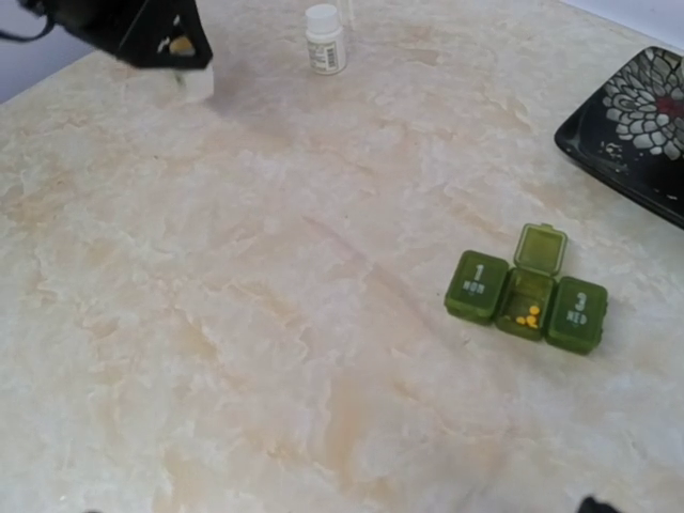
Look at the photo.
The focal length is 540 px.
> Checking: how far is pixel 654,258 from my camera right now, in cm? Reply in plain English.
The camera is separated from pixel 654,258 by 32.8 cm.
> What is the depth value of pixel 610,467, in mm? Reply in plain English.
Along the camera's viewing axis, pixel 610,467 is 253 mm out.
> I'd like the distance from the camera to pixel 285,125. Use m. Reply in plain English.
Pixel 285,125 lies at roughly 0.455 m from the camera.
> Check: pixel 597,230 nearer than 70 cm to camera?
yes
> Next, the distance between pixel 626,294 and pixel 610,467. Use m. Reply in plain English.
Taking depth into account, pixel 626,294 and pixel 610,467 are 0.112 m apart.
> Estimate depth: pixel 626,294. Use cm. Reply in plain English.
The distance from the camera to pixel 626,294 is 31.5 cm.
